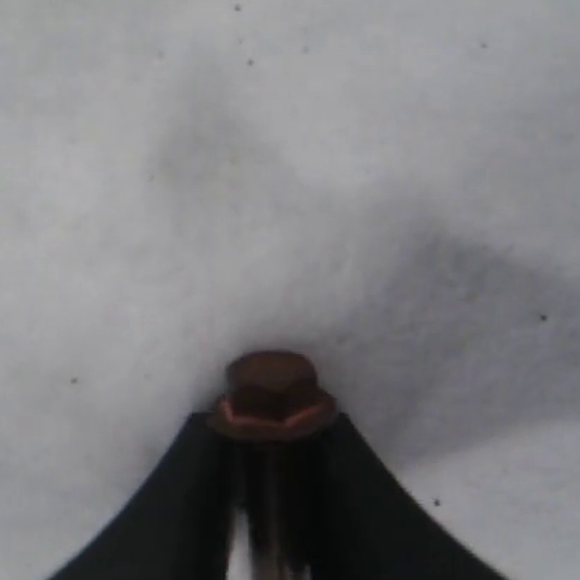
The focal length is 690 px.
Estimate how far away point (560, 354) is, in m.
0.116
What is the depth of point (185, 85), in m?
0.106
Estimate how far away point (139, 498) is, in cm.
8.7
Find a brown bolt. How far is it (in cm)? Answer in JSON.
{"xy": [274, 401], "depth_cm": 10.2}
